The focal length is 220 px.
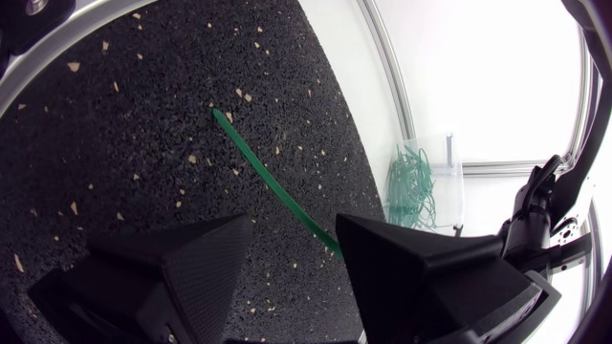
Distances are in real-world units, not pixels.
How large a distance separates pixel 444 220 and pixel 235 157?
0.397 meters

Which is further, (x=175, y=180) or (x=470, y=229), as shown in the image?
(x=470, y=229)

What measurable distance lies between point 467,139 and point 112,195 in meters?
0.838

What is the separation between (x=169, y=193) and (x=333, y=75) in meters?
0.228

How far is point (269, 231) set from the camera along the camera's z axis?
6.45 inches

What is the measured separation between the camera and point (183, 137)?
113 mm

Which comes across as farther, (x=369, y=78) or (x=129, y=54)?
(x=369, y=78)

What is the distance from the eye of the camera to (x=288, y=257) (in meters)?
0.180

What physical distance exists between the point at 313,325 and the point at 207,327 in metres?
0.210

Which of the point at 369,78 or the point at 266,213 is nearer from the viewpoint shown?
the point at 266,213

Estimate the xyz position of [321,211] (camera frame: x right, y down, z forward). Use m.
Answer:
(0.026, 0.053, 0.224)

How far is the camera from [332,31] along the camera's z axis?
297 mm

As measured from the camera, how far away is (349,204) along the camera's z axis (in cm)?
27.8

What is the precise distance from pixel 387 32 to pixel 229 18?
52.0 cm

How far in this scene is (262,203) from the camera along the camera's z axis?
0.160m

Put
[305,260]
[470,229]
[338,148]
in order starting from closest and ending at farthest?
[305,260] → [338,148] → [470,229]

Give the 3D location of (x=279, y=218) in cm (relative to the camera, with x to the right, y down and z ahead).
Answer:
(-1.4, 4.7, 17.4)

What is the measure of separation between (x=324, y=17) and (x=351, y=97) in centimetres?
13.7

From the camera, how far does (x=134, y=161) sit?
0.293 feet

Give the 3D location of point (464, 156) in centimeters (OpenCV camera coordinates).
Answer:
(60.4, -1.8, 61.5)

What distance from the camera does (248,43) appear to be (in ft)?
0.493

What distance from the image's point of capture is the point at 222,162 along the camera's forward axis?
5.29 inches

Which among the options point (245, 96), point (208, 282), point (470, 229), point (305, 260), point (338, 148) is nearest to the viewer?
point (208, 282)
